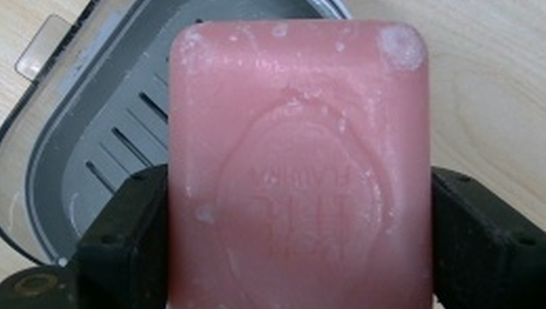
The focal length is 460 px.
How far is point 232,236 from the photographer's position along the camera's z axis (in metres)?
0.084

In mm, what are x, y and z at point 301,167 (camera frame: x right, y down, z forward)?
(5, 2, 83)

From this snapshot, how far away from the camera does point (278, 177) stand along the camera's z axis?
0.084 metres

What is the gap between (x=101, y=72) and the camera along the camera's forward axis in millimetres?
155

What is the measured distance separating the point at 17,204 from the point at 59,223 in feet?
0.051

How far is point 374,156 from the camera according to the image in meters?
0.083

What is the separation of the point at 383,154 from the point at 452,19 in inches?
4.75

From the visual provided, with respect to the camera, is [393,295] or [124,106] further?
[124,106]

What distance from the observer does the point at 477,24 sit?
180 mm

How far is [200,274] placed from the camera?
0.085m

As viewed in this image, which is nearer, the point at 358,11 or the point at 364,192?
the point at 364,192

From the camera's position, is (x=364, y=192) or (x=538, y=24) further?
(x=538, y=24)

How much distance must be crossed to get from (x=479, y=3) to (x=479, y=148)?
56 millimetres

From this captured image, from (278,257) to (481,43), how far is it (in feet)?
0.460

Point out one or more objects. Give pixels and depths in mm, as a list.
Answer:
- pink soap bar (299, 211): 84 mm
- dish (97, 139): 165 mm

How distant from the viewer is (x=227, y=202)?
84 millimetres

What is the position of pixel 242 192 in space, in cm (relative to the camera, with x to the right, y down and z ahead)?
(-0.6, 0.7, 8.4)

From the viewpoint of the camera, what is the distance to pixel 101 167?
0.539 ft
